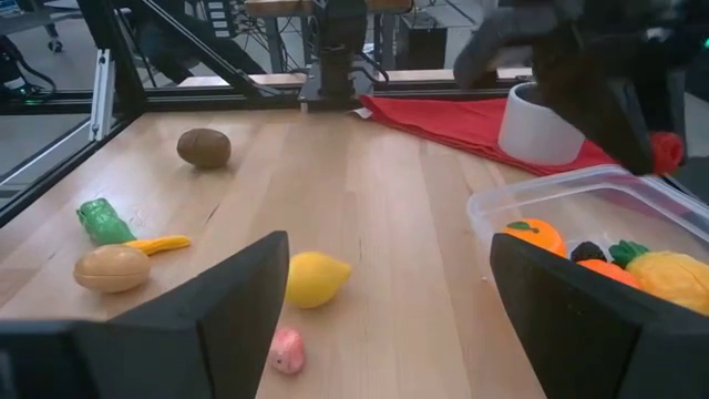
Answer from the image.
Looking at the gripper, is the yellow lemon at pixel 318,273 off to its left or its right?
left

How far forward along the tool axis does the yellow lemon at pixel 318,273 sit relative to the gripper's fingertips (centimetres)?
14

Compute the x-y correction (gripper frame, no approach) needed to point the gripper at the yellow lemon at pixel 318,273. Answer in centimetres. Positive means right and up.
[-4, -10]

